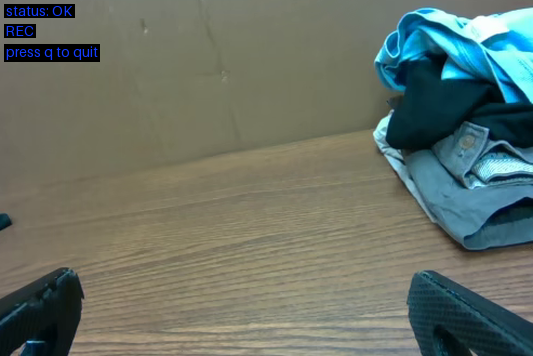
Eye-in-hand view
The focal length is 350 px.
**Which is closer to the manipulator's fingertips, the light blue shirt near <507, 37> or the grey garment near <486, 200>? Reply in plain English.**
The grey garment is the closer one.

